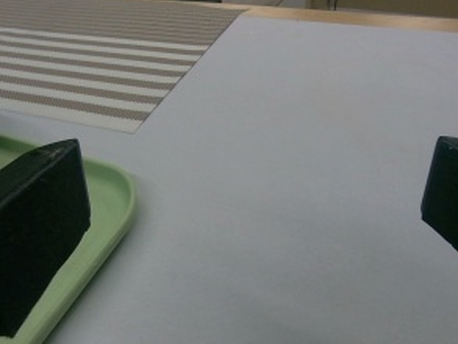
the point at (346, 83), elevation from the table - 0 mm
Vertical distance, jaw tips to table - 67 mm
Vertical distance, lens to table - 146 mm
